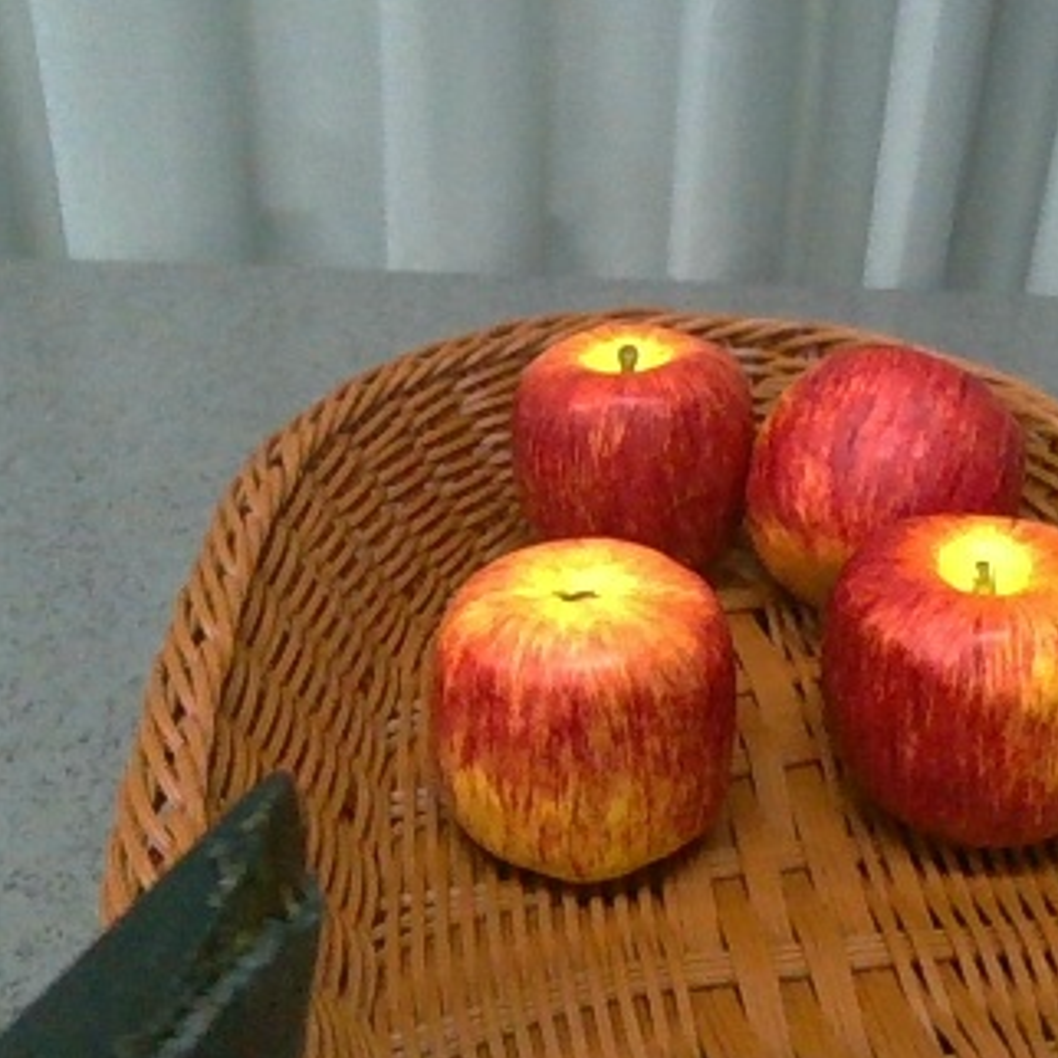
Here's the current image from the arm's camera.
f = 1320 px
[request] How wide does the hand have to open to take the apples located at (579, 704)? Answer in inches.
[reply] 2.5
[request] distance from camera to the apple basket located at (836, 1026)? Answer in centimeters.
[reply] 25.3
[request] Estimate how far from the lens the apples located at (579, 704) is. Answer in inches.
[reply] 9.8
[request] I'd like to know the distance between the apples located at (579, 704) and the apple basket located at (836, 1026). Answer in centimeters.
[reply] 8.0
